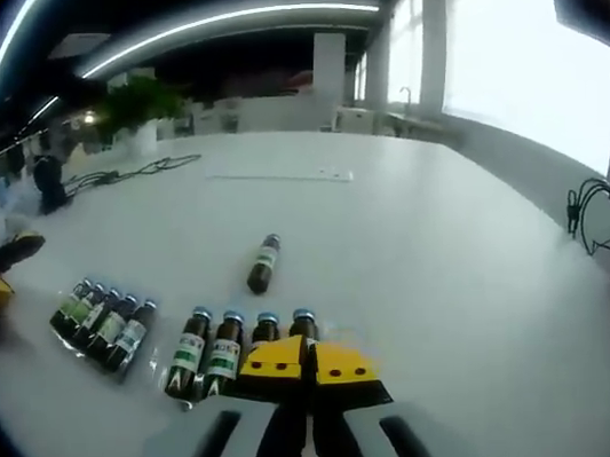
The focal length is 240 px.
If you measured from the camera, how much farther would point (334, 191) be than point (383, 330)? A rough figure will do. Roughly 225mm
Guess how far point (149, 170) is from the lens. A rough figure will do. Roughly 556mm
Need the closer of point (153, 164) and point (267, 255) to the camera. Point (267, 255)
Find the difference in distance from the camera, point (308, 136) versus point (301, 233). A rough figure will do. Roughly 564mm
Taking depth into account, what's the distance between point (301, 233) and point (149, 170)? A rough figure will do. Roughly 536mm
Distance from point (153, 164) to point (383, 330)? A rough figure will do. Roughly 710mm
